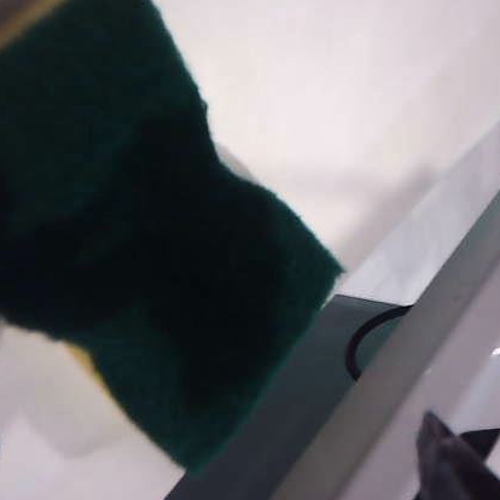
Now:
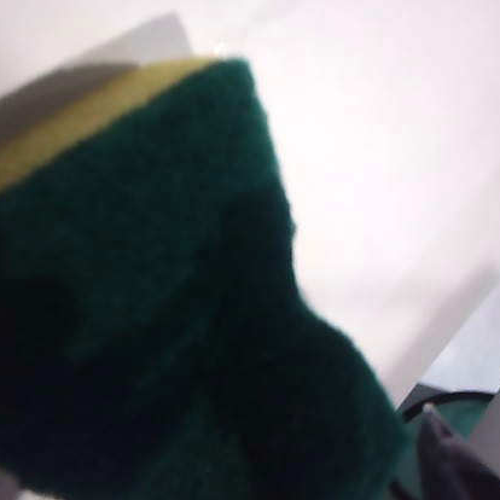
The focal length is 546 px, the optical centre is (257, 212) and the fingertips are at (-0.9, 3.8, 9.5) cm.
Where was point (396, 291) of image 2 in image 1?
[337, 181]
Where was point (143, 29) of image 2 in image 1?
out of view
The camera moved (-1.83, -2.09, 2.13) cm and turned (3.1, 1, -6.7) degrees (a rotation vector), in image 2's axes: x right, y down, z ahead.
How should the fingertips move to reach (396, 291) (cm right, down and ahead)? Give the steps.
Match in image 1: (337, 181)
Lens distortion: small
With the camera's turn undone = (337, 181) rotated by (-3.1, -1, 6.7) degrees = (329, 219)
Parallax in y = 219 - 291 = -72 px
Pixels from centre = 219 - 212 = 7 px
Depth = (focal length * move down - pixels from centre * move ahead) / parallax = (546 * (-2.09) - 7 * 2.13) / (-72) = (-1141.14 - 14.91) / (-72) = -1156.05 / (-72) = 16.1 cm
Right of the camera = (x - centre x) * depth / focal length = (396 - 257) * 16.1 / 546 = 4.1 cm
Down from the camera = (y - centre y) * depth / focal length = (291 - 212) * 16.1 / 546 = 2.3 cm
Offset = (right, down, depth) - fingertips = (4.1, 2.3, 16.1) - (-0.9, 3.8, 9.5) = (5.0, -1.5, 6.6) cm
If I closed now, would that point be between the fingertips? no
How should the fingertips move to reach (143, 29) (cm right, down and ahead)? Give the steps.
Match in image 1: out of view, so can't triangulate
Estimated depth ~ 10.9 cm
Right of the camera = (x - centre x) * depth / focal length = (143 - 257) * 10.9 / 546 = -2.3 cm
Down from the camera = (y - centre y) * depth / focal length = (29 - 212) * 10.9 / 546 = -3.7 cm
Offset = (right, down, depth) - fingertips = (-2.3, -3.7, 10.9) - (-0.9, 3.8, 9.5) = (-1.4, -7.5, 1.4) cm
If I closed now, would that point be between the fingertips? no
